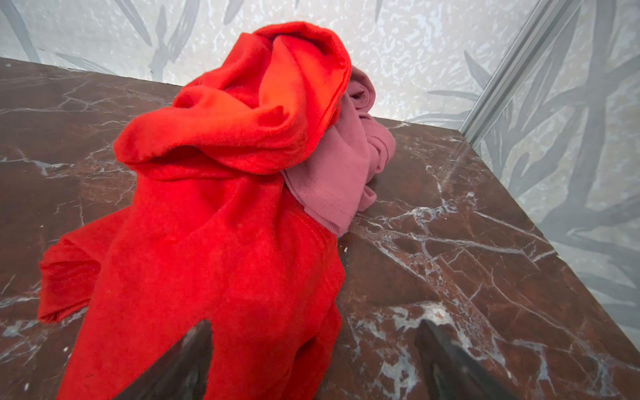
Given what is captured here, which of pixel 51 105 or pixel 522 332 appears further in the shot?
pixel 51 105

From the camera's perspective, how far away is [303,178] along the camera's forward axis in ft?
0.54

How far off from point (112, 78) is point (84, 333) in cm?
41.3

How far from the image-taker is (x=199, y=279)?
12.0 centimetres

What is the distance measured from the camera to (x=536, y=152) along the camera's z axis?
0.34 metres

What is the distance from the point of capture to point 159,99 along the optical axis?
0.34 m

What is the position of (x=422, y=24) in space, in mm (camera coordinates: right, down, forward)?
(176, -264, 357)

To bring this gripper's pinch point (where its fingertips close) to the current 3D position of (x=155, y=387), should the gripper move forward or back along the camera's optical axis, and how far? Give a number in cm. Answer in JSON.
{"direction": "back", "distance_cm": 3.2}

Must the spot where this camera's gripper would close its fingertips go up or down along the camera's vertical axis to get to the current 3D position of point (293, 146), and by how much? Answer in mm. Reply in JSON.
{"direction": "up", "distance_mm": 76}

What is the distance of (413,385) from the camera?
150mm

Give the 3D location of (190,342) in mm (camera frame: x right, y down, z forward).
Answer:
(-42, 47, 79)

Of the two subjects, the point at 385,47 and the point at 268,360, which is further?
the point at 385,47

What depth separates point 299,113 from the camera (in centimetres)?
11.1

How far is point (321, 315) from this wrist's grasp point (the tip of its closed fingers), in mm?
61

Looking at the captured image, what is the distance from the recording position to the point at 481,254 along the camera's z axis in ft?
0.77

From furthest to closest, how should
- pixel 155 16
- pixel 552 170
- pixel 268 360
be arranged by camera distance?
pixel 155 16, pixel 552 170, pixel 268 360

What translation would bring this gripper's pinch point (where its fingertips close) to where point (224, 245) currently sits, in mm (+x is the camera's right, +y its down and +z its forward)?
(-45, -28, 26)

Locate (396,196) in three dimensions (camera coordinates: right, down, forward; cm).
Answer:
(10.4, -0.6, 27.6)

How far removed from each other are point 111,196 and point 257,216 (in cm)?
17.9

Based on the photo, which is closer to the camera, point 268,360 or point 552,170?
point 268,360

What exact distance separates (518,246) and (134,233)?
0.35 meters

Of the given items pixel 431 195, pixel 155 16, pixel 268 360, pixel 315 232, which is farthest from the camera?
pixel 155 16

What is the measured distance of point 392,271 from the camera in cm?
20.5

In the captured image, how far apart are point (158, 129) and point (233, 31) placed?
0.36 m

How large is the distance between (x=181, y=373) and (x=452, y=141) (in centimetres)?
46.0

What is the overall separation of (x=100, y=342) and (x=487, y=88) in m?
0.58

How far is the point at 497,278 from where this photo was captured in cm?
21.8
